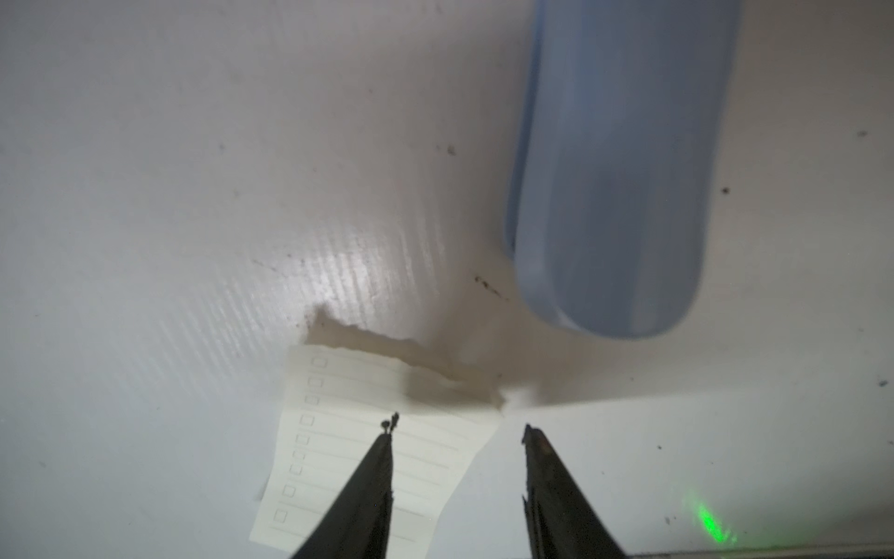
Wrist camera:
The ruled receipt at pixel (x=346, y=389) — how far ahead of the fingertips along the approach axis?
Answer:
0.016 m
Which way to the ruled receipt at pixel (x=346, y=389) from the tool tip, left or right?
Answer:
left
